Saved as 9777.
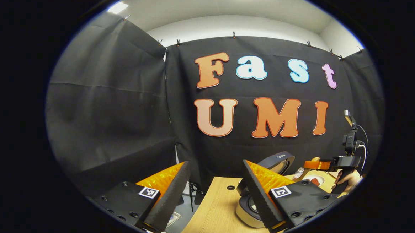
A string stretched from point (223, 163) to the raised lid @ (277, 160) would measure 25.1 in.
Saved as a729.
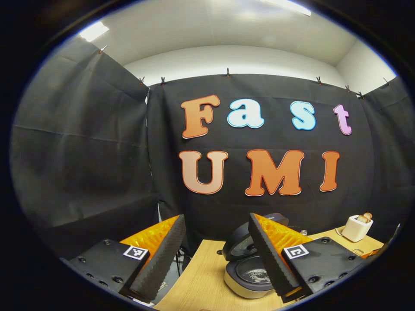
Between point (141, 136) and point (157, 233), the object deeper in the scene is point (141, 136).
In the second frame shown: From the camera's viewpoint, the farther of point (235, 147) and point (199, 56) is point (199, 56).
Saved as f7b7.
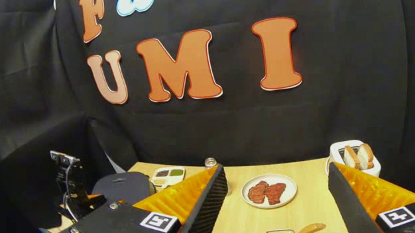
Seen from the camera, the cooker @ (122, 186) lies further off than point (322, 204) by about 4.1 in.
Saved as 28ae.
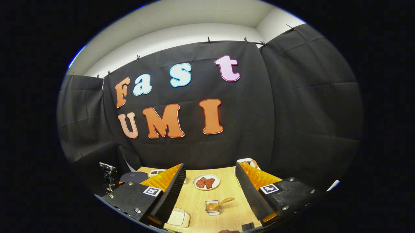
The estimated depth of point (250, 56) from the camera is 28.0 in.
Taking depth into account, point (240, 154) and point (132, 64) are 57.8 in apart.
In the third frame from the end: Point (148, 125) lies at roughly 38.7 in from the camera.
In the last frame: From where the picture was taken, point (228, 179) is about 23.8 in away.
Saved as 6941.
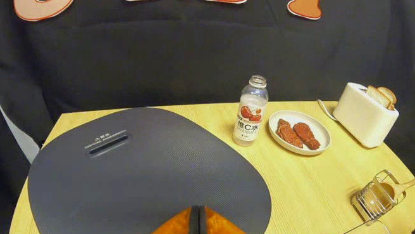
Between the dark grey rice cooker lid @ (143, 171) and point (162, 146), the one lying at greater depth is point (162, 146).
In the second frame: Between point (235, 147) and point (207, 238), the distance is 31.0 in.
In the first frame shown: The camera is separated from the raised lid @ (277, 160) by 10.3 in.
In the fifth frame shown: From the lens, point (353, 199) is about 12.2 in away.
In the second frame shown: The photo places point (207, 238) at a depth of 34.2 in.
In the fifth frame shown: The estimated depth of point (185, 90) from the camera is 25.5 in.
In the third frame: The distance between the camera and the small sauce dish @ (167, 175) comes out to 37.1 in.
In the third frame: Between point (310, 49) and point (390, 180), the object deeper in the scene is point (390, 180).
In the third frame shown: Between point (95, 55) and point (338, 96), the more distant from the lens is point (95, 55).
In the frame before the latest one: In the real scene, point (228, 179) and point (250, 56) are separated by 45.2 in, point to point.
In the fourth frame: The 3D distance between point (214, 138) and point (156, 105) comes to 22.1 in.
